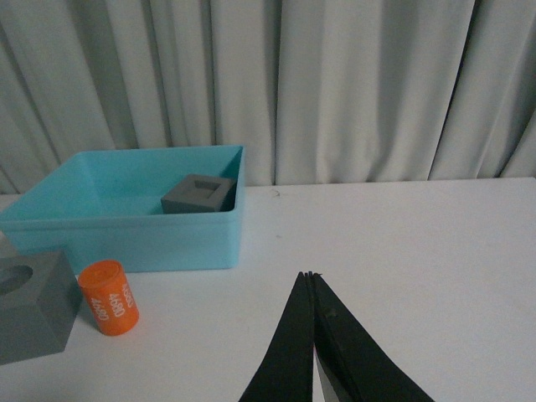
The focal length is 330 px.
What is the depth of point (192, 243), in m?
0.45
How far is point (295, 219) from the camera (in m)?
0.59
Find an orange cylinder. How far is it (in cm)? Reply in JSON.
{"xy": [103, 282], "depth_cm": 35.4}
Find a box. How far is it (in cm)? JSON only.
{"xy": [95, 209], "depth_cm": 64.0}
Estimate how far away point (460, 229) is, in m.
0.56
